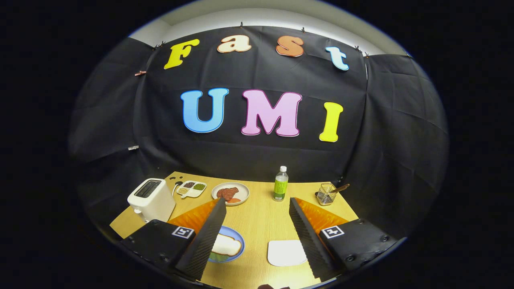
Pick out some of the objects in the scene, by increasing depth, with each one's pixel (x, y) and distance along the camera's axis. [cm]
1. blue plate: [227, 231], 37.7 cm
2. metal wire basket: [324, 197], 57.2 cm
3. green labeled bottle: [281, 180], 58.0 cm
4. white divided tray: [191, 192], 60.7 cm
5. brown meat slice: [228, 194], 62.9 cm
6. white plate: [243, 194], 66.6 cm
7. colorful letter cutout: [190, 98], 70.2 cm
8. colorful letter cutout: [259, 105], 71.6 cm
9. colorful letter cutout: [333, 110], 72.8 cm

